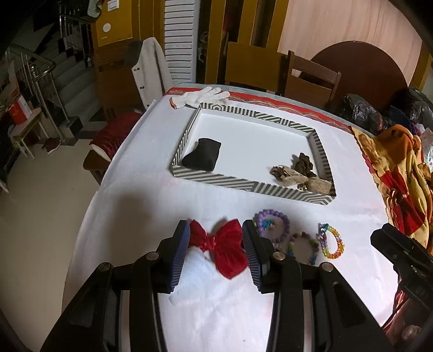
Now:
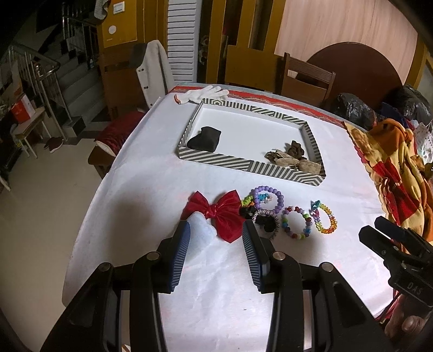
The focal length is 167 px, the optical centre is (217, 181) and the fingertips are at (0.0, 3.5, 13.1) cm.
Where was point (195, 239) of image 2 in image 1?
[192, 277]
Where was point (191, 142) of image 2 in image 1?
[186, 160]
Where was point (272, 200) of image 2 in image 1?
[277, 226]
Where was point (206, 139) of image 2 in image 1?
[203, 156]
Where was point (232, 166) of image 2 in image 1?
[233, 187]
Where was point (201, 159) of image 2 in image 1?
[198, 178]
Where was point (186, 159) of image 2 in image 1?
[182, 177]
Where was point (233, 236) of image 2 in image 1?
[233, 272]
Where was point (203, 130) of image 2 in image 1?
[201, 144]
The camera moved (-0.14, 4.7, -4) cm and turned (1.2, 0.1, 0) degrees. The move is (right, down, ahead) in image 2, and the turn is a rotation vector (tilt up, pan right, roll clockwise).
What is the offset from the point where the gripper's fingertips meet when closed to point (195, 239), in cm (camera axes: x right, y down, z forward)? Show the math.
Match in image 1: (192, 277)
Lens distortion: too large to triangulate
Depth ≈ 22.2 cm
Right of the camera ≈ -3.0 cm
Down from the camera ≈ 8.1 cm
Offset = (right, down, depth) - fingertips = (-3.0, 8.1, 22.2) - (0.0, 3.5, 13.1) = (-3.0, 4.6, 9.1) cm
Between the fingers? no
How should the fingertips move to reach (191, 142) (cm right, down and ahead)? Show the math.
Match in image 1: (186, 160)
Lens distortion: small
With the camera's turn undone = (186, 160) rotated by (-1.2, -0.1, 0) degrees = (186, 164)
Disparity in y = 164 - 142 = 22 px
Pixels from centre = 164 - 181 = -17 px
Depth = (focal length * move down - pixels from centre * move ahead) / disparity = (167 * 4.7 - (-17) * (-4)) / 22 = (784.9 - 68) / 22 = 716.9 / 22 = 32.6 cm
Right of the camera ≈ -5.2 cm
Down from the camera ≈ -8.0 cm
Offset = (right, down, depth) - fingertips = (-5.2, -8.0, 32.6) - (0.0, 3.5, 13.1) = (-5.2, -11.5, 19.5) cm
Between the fingers? no
